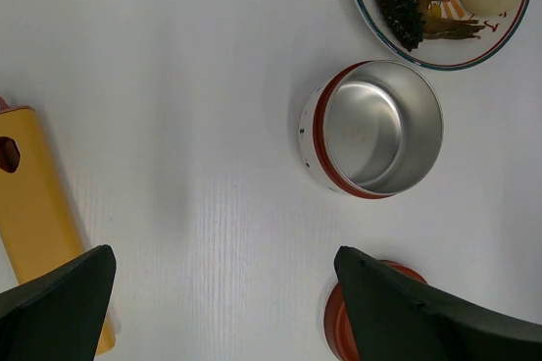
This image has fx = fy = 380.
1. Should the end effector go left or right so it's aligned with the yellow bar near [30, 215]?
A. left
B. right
A.
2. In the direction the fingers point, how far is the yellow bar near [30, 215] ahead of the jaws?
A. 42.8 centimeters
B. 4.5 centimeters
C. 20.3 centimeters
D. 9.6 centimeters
D.
